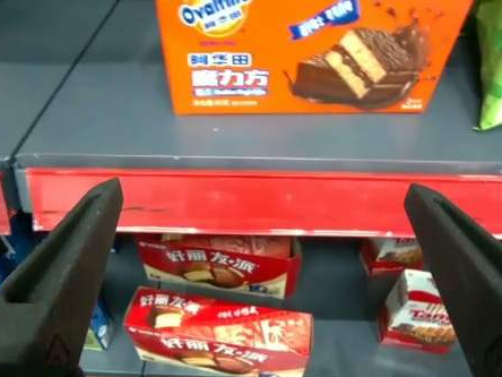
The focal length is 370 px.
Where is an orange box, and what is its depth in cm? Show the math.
Location: (266, 56)
Edge pixels: (165, 57), (447, 57)
Size in the image = 447 − 165 = 282 px
Actual size ≈ 17.8 cm
Depth = focal length × actual size / size in the image = 370 × 17.8 / 282 = 23.4 cm
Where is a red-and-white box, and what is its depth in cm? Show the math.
Location: (245, 341)
Edge pixels: (125, 321), (310, 351)
Size in the image = √((310 − 125)² + (351 − 321)²) = 187 px
Actual size ≈ 24.3 cm
Depth = focal length × actual size / size in the image = 370 × 24.3 / 187 = 48.1 cm
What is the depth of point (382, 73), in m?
0.24
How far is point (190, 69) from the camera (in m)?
0.24
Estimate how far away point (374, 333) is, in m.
0.59
